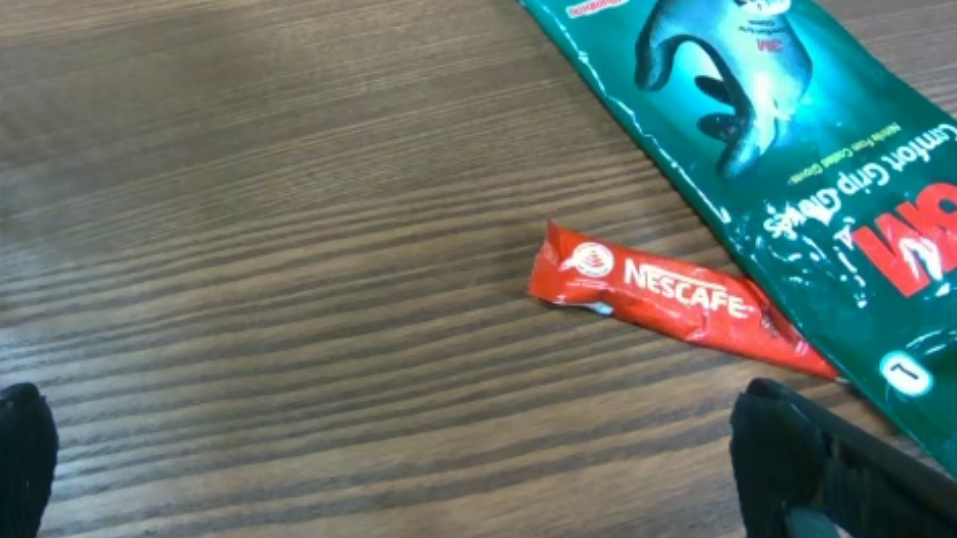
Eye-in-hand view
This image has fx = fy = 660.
- Sweeping your eyes right to left across the picture, which one do you see second, the green packet located at <872, 212> or the red sachet located at <705, 306>?
- the red sachet
- To set a cup down as far from the red sachet located at <705, 306> as possible, which side of the image should it go on, right or left?
- left
